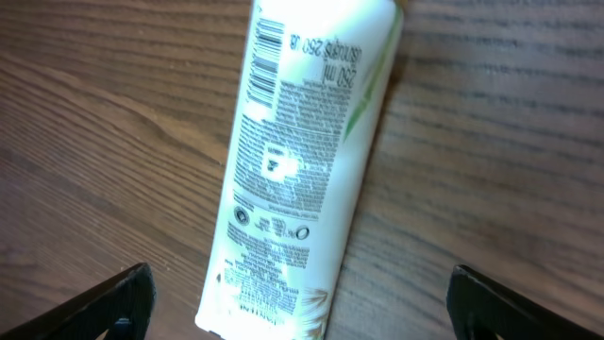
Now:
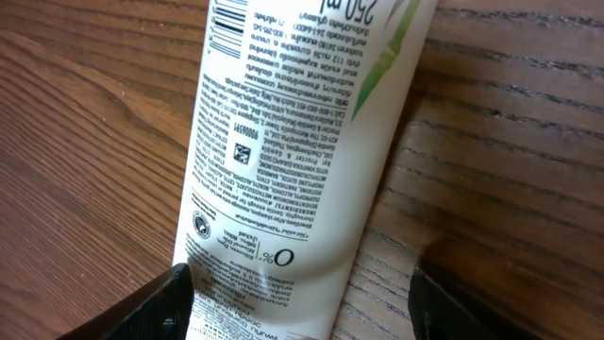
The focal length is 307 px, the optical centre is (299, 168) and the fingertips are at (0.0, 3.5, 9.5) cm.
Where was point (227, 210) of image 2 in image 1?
[263, 204]
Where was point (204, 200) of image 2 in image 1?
[244, 198]
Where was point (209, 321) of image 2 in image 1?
[244, 288]
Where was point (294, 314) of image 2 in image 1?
[310, 273]
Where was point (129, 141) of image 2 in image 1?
[162, 155]
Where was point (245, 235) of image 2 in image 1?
[276, 220]
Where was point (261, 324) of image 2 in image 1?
[287, 283]
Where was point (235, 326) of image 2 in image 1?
[266, 288]
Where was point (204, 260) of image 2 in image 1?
[244, 241]
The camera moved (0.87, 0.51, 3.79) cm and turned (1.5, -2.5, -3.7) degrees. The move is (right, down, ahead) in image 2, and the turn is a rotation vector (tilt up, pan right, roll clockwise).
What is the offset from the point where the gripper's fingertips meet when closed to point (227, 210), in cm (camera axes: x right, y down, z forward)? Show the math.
Match in image 1: (263, 204)
Lens distortion: small
Corrected for the turn = (263, 204) rotated by (-1.5, 2.5, 3.7) degrees = (274, 210)
Disparity in x = 274 - 227 = 47 px
Pixels from centre = 274 - 299 = -25 px
Depth = (focal length * move right - pixels from centre * move ahead) / disparity = (307 * 0.87 - (-25) * 3.79) / 47 = (267.09 - (-94.75)) / 47 = 361.84 / 47 = 7.7 cm
Right of the camera = (x - centre x) * depth / focal length = (227 - 299) * 7.7 / 307 = -1.8 cm
Down from the camera = (y - centre y) * depth / focal length = (210 - 168) * 7.7 / 307 = 1.1 cm
Offset = (right, down, depth) - fingertips = (-1.8, 1.1, 7.7) - (0.0, 3.5, 9.5) = (-1.8, -2.4, -1.8) cm
Between the fingers? no
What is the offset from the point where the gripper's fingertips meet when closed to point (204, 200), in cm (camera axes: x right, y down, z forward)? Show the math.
Match in image 1: (244, 198)
Lens distortion: small
Corrected for the turn = (244, 198) rotated by (-1.5, 2.5, 3.7) degrees = (256, 203)
Disparity in x = 256 - 204 = 52 px
Pixels from centre = 256 - 299 = -43 px
Depth = (focal length * move right - pixels from centre * move ahead) / disparity = (307 * 0.87 - (-43) * 3.79) / 52 = (267.09 - (-162.97)) / 52 = 430.06 / 52 = 8.3 cm
Right of the camera = (x - centre x) * depth / focal length = (204 - 299) * 8.3 / 307 = -2.6 cm
Down from the camera = (y - centre y) * depth / focal length = (200 - 168) * 8.3 / 307 = 0.9 cm
Offset = (right, down, depth) - fingertips = (-2.6, 0.9, 8.3) - (0.0, 3.5, 9.5) = (-2.6, -2.6, -1.2) cm
Between the fingers? no
